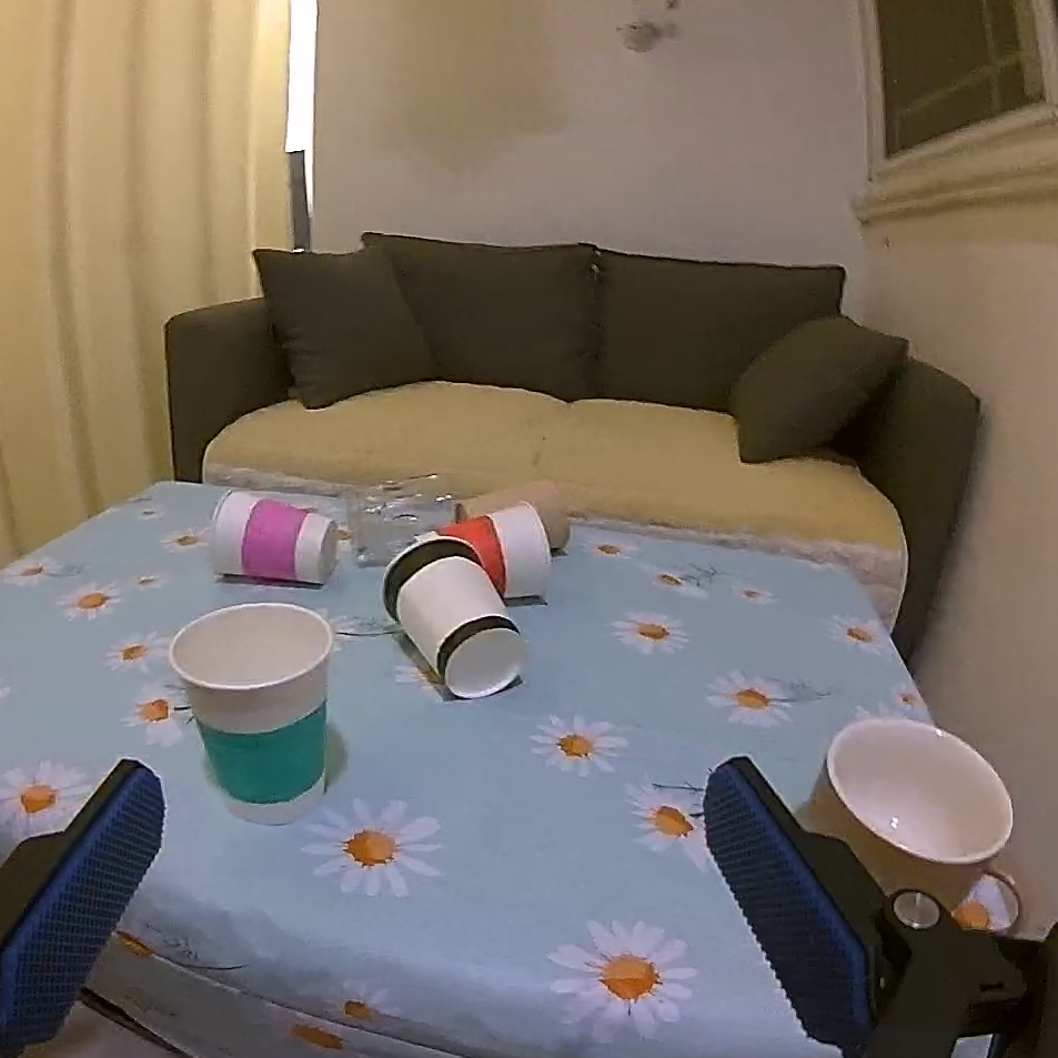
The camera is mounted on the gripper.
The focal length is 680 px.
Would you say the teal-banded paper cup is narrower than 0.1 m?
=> Yes
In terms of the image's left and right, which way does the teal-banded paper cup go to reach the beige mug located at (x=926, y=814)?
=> Right
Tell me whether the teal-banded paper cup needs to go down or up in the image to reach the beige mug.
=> Down
